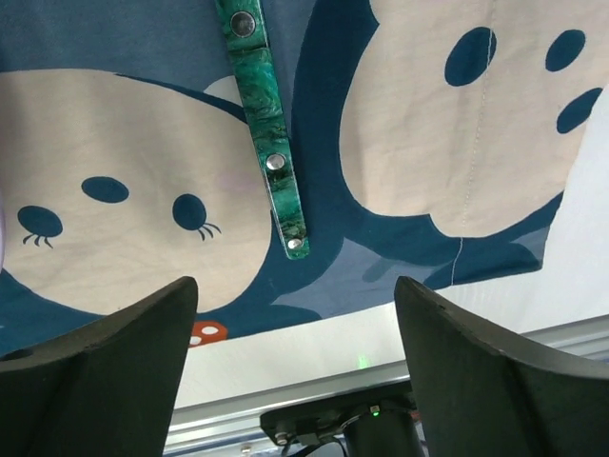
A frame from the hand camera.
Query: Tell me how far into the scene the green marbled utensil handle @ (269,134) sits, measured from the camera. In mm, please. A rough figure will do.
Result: 126 millimeters
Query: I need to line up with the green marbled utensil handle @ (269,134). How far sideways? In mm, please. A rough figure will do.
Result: Left by 8 millimeters
